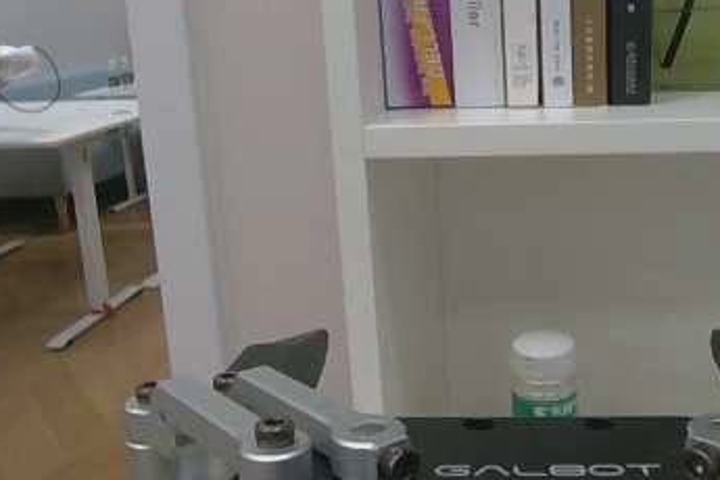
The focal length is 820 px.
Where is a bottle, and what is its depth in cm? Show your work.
Position in the image: (543, 360)
Opposite edges: (512, 373), (574, 373)
Span in the image = 574 - 512 = 62 px
True span ~ 3.8 cm
Distance from the camera = focal length * true span / span in the image = 820 * 3.8 / 62 = 50.3 cm
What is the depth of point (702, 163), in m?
0.676
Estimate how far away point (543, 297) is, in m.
0.713
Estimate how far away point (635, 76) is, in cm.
48.2
